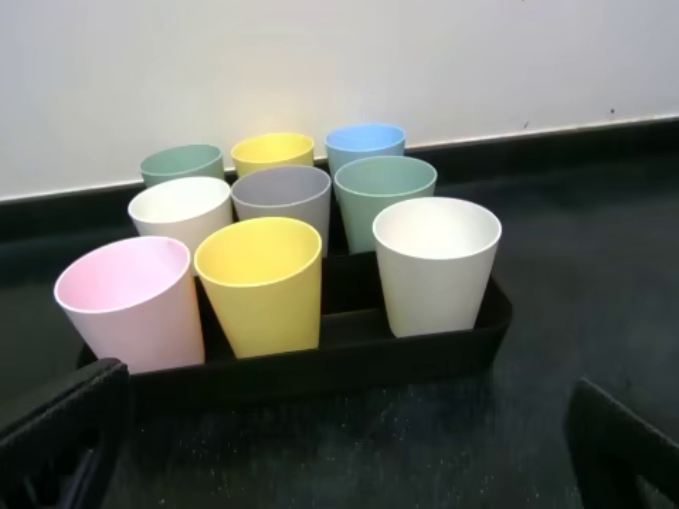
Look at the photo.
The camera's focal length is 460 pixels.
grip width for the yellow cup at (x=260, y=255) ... 64 mm
